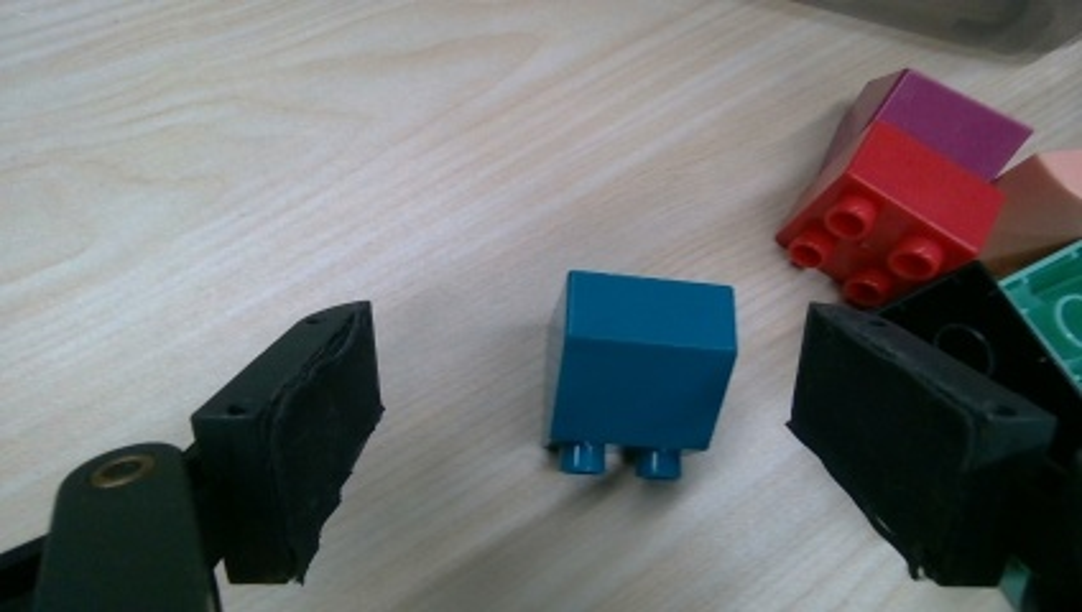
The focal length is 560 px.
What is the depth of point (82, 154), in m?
0.14
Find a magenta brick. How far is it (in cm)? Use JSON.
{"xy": [963, 128], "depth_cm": 12.8}
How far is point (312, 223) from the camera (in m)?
0.14
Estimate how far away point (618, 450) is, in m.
0.12
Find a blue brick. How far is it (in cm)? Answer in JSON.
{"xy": [644, 330], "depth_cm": 10.1}
